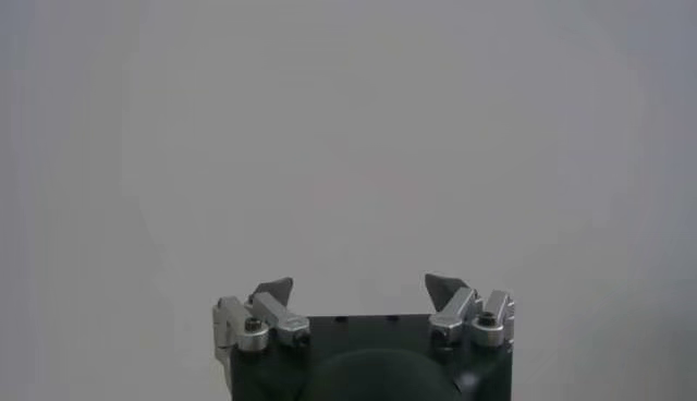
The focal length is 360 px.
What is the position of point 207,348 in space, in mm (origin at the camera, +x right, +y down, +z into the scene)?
(-158, 154, 391)

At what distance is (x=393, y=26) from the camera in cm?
45.7

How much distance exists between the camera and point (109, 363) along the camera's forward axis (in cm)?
38.0

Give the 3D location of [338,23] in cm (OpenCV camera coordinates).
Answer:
(-1.7, -23.6, 46.0)

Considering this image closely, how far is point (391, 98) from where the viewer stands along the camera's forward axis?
1.486 feet

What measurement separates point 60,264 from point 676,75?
80.8 cm

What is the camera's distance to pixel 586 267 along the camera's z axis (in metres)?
0.453

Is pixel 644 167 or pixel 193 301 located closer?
pixel 193 301

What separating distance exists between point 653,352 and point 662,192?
0.699 feet

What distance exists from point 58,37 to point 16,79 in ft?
0.218

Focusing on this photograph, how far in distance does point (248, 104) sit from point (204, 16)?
127 millimetres

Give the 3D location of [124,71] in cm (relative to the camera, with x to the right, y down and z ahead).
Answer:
(-27.4, -16.4, 43.0)

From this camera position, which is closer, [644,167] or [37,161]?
[37,161]

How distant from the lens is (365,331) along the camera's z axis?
0.494 feet

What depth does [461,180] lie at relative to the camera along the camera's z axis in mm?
458

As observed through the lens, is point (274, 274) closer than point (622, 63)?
Yes

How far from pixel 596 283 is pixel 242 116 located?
490mm

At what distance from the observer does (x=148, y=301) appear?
39.7cm

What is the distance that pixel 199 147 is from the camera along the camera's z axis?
432 mm

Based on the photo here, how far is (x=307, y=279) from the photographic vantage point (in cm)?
41.6

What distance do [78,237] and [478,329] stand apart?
0.447 meters
